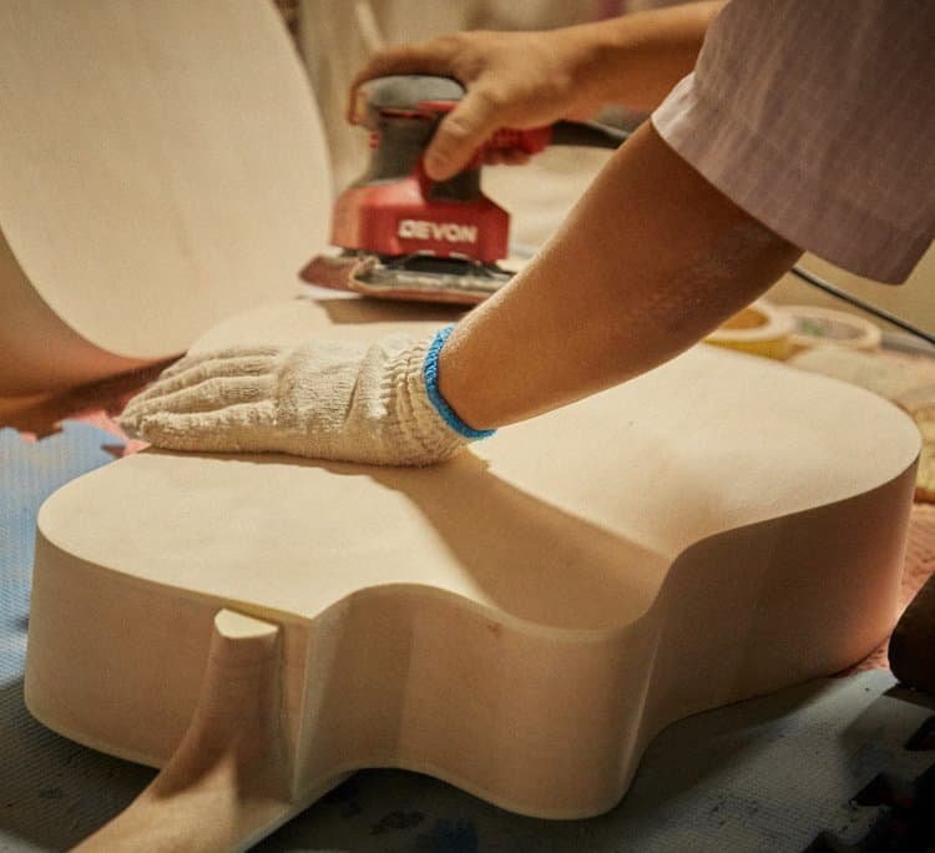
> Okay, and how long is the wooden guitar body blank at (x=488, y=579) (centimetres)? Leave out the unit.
44.1
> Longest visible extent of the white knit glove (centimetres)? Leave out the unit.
19.8
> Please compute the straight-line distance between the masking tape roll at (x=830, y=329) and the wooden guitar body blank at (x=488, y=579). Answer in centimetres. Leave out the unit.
81.1
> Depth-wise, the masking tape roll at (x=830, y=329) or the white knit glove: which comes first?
white knit glove
